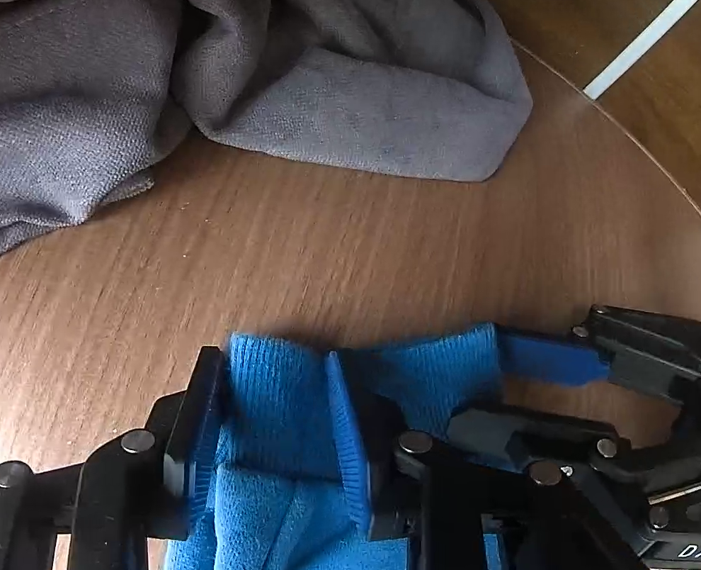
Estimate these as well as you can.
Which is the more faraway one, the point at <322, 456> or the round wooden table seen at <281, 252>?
round wooden table seen at <281, 252>
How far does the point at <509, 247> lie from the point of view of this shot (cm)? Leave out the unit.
18.4
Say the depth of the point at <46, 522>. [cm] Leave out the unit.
5.6
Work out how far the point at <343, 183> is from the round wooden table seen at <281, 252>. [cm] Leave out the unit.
3.8
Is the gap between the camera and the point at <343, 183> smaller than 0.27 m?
Yes
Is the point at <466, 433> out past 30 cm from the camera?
No
